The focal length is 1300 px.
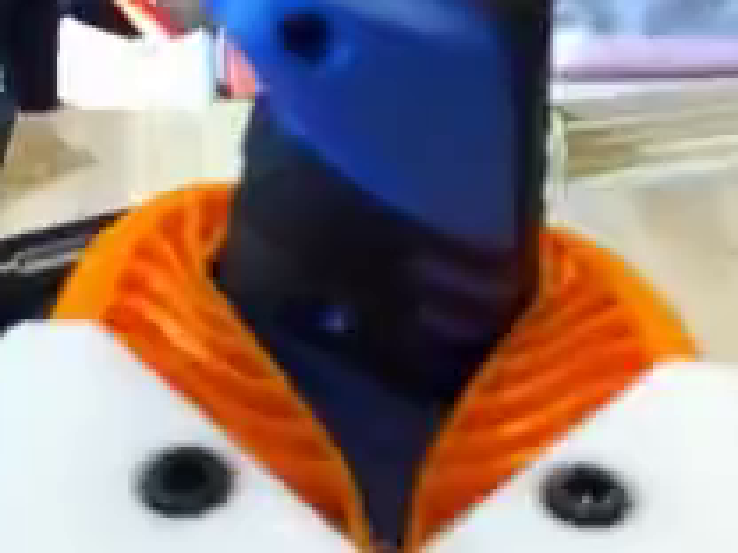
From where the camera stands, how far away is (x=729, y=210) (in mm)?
811

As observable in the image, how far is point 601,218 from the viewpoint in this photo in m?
0.804

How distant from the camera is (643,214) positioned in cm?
80.8

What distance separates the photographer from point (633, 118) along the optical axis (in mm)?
828

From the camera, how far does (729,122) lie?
2.754ft

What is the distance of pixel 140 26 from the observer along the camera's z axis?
3.847ft

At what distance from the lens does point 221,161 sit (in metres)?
0.861

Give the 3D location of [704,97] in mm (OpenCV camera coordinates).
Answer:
(216, -116, 832)

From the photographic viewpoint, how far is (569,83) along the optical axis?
82.8 centimetres

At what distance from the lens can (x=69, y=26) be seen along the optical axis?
3.819 ft
